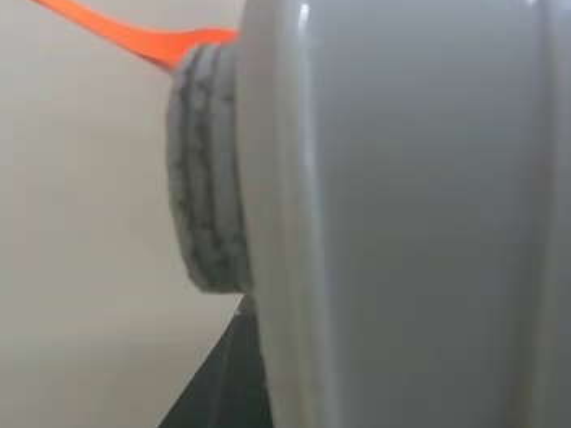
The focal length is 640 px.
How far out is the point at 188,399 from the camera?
0.222 ft

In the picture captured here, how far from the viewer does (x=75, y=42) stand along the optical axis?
0.298 metres

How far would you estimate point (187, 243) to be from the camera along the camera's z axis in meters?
0.064

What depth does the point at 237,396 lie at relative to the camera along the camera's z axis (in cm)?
6.6
